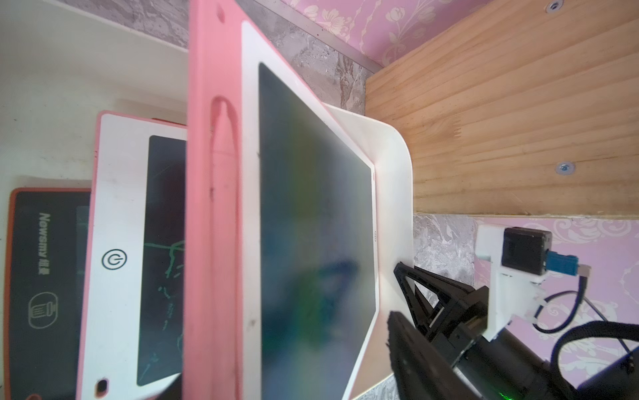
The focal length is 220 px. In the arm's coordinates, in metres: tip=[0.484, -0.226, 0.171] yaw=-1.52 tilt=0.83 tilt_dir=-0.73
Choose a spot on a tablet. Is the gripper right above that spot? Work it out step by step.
Tablet: pixel (131, 336)
Where the gripper would land: (222, 266)
Error right in the image ≈ -0.063 m
Error up in the image ≈ -0.039 m
Image right, in the arm's axes = (cos(yaw), sin(yaw)) = (cos(-1.52), sin(-1.52)) = (0.051, -0.999)
Image up, in the arm's axes = (-sin(yaw), cos(yaw)) = (0.999, 0.051)
Move = error right · image right + error up · image up = -0.063 · (0.051, -0.999) + (-0.039) · (0.999, 0.051) = (-0.042, 0.061) m
Goal = tip + move = (0.484, -0.226) + (-0.042, 0.061) = (0.442, -0.165) m
Distance to move = √((-0.042)² + 0.061²) = 0.074 m
Lined up (within 0.02 m)? 0.074 ≥ 0.02, so no
